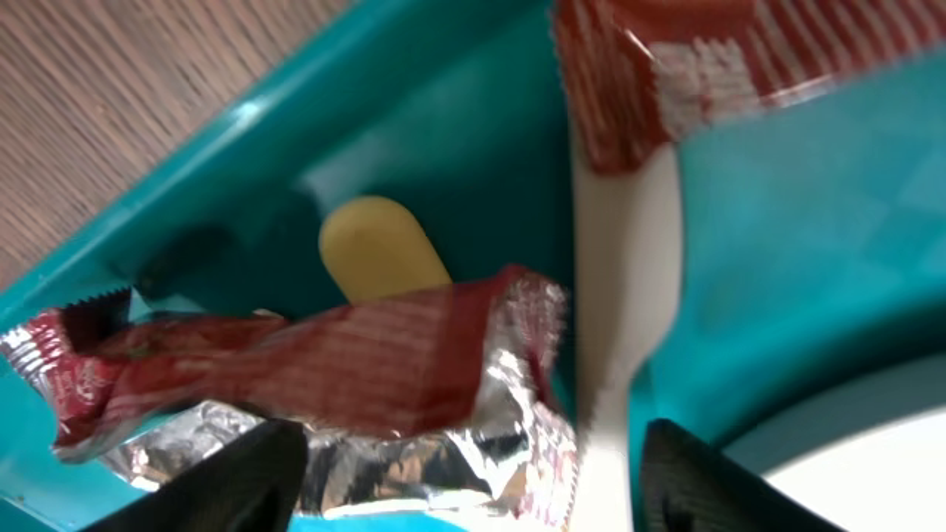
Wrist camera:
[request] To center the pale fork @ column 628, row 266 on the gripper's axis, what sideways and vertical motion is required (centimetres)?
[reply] Right by 3.2 centimetres, then up by 2.9 centimetres.
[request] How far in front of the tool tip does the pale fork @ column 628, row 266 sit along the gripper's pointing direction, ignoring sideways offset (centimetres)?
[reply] Approximately 1.7 centimetres.
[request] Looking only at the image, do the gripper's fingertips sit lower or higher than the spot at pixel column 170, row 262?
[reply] Lower.
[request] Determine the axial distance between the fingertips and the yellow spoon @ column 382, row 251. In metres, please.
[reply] Approximately 0.023 metres.
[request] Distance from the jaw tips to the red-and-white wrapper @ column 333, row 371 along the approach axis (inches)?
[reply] Approximately 0.2 inches.
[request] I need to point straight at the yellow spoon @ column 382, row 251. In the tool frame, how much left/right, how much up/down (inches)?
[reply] Left by 0.7 inches, then up by 1.2 inches.
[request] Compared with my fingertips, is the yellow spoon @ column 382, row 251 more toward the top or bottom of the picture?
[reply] Top.
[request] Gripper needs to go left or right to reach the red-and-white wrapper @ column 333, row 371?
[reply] Left.
